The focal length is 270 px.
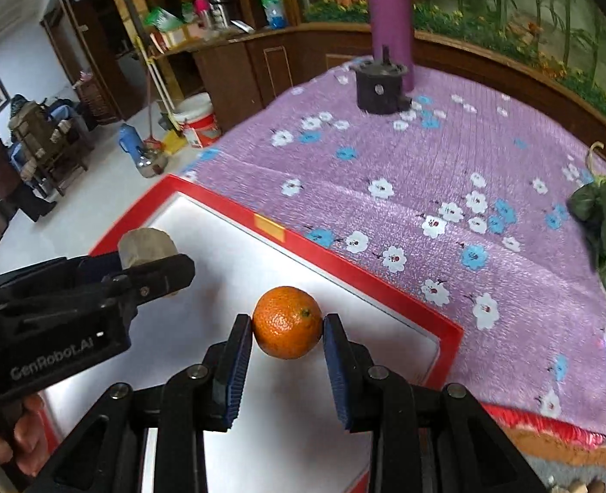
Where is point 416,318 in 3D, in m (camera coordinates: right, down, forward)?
(0.064, 0.040, 0.136)

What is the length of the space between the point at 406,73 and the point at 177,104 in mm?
1901

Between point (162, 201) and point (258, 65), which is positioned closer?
point (162, 201)

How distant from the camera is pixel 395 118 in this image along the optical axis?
28.3cm

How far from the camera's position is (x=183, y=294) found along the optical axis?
0.176m

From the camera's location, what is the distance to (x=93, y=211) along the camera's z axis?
1.547m

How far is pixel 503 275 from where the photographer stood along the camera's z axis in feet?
0.510

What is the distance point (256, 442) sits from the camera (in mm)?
115

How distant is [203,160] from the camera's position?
0.848 ft

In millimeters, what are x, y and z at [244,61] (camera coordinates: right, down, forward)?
(-264, -900, 1043)

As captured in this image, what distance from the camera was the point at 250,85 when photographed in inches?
45.81

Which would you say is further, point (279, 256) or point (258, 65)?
point (258, 65)

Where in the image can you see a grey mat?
(559, 467)

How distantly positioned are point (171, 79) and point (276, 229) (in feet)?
6.449

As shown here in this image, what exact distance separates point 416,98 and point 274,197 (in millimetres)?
269

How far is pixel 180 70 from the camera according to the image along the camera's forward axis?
1.445 meters

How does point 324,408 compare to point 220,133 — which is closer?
point 324,408

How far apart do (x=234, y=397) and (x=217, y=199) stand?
158mm
